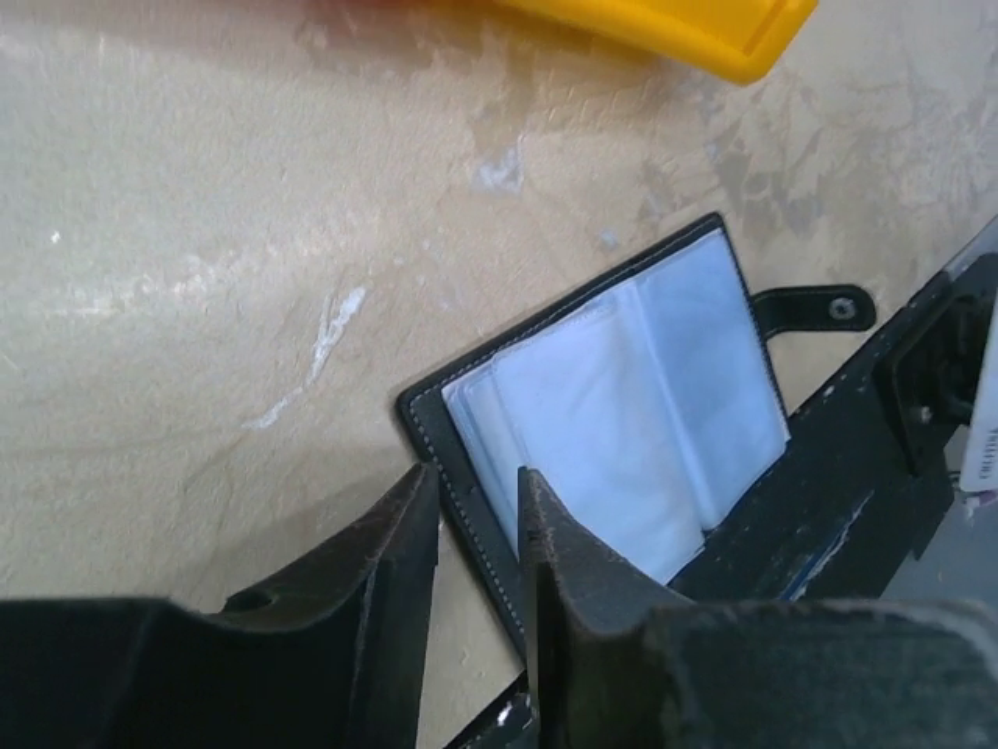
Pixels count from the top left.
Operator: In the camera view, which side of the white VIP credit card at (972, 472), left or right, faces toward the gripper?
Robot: left
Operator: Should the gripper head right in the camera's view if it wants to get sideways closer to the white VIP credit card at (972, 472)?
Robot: yes
